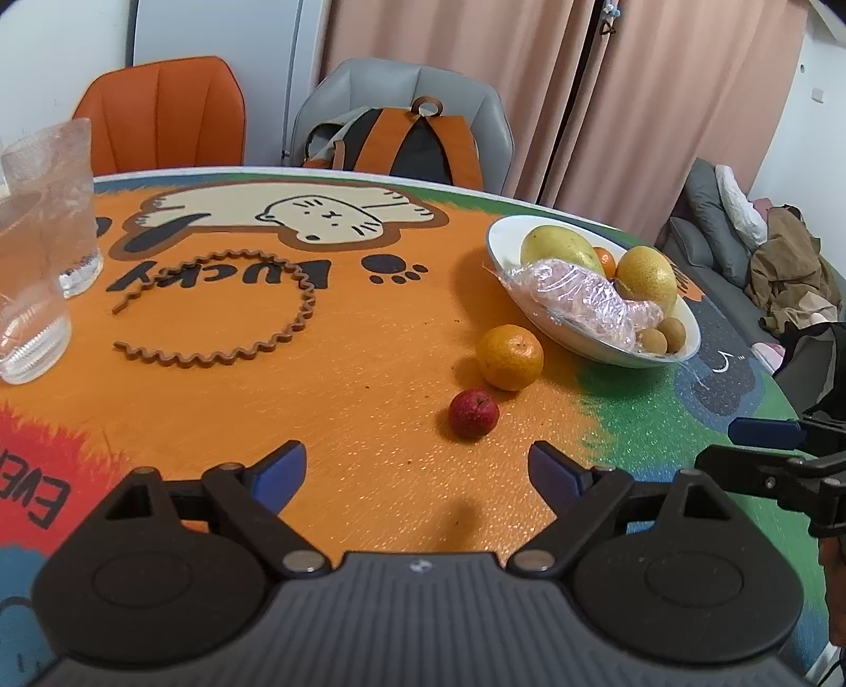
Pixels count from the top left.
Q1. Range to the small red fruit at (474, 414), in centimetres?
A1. The estimated depth of the small red fruit at (474, 414) from the camera is 19.4 cm.

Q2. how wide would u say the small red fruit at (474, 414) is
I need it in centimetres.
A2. In reality, the small red fruit at (474, 414) is 2.6 cm wide.

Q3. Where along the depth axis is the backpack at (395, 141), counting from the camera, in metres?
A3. From the lens, the backpack at (395, 141) is about 0.676 m away.

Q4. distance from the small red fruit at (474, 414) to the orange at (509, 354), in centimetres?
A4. In the real scene, the small red fruit at (474, 414) and the orange at (509, 354) are separated by 4.2 cm, point to point.

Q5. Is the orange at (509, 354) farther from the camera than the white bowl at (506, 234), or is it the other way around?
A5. Out of the orange at (509, 354) and the white bowl at (506, 234), the one further from the camera is the white bowl.

